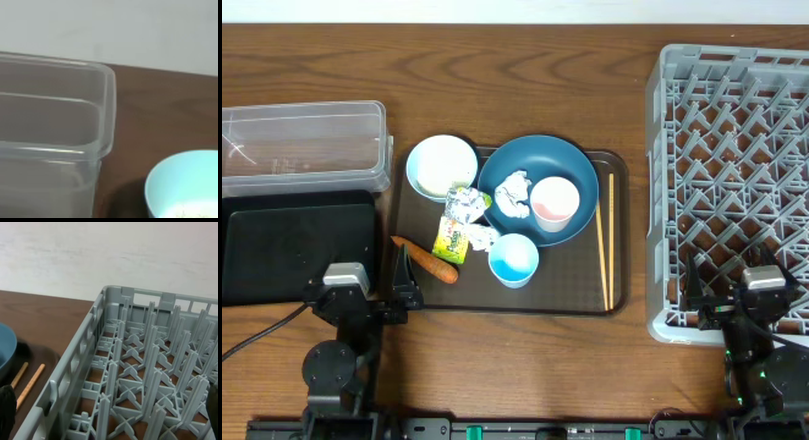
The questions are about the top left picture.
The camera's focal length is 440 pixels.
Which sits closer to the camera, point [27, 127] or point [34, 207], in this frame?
point [34, 207]
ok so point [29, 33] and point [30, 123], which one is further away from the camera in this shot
point [29, 33]
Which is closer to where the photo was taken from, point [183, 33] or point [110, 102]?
point [110, 102]
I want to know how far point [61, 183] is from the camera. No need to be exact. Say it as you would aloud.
eleven inches
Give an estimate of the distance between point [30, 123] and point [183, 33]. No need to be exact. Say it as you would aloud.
eleven inches
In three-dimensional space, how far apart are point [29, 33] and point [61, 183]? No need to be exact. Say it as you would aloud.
fifteen inches
